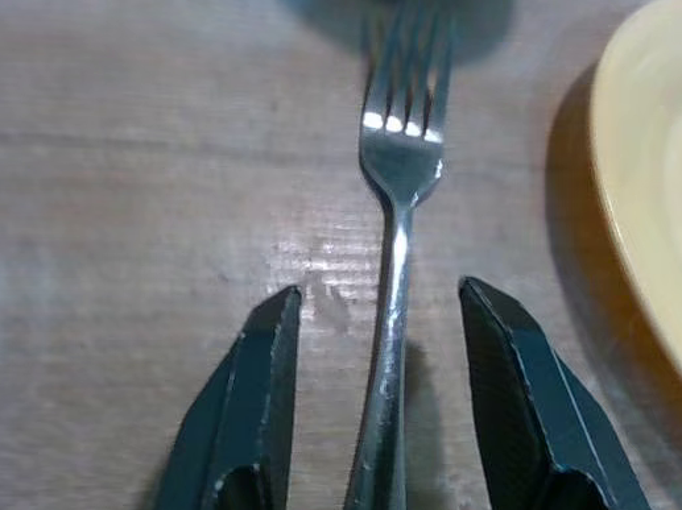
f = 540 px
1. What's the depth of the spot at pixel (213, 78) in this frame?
I'd say 14.0 cm.
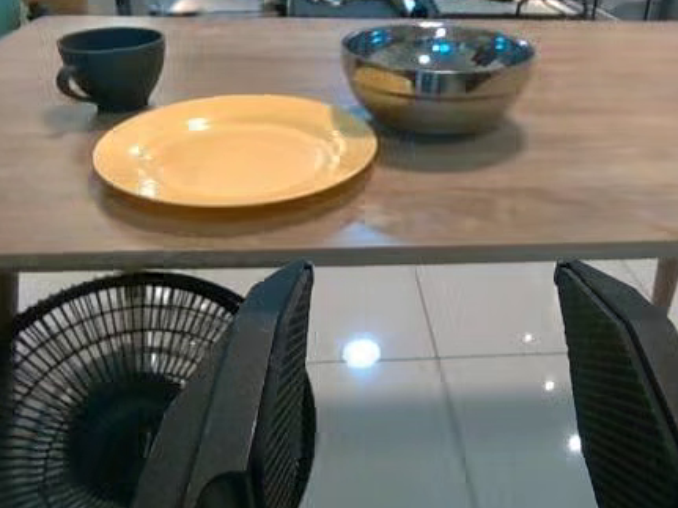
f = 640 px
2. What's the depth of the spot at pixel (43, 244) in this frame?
I'd say 38.5 cm.
